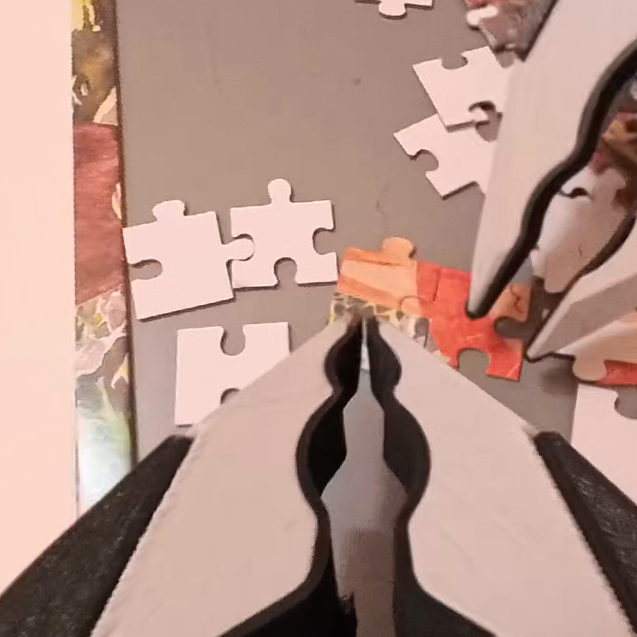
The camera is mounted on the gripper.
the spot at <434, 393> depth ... 10 cm
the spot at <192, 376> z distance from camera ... 18 cm
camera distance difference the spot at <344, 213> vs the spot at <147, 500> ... 12 cm
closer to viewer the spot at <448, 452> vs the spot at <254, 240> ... the spot at <448, 452>
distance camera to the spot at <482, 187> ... 20 cm
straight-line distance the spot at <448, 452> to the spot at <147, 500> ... 5 cm
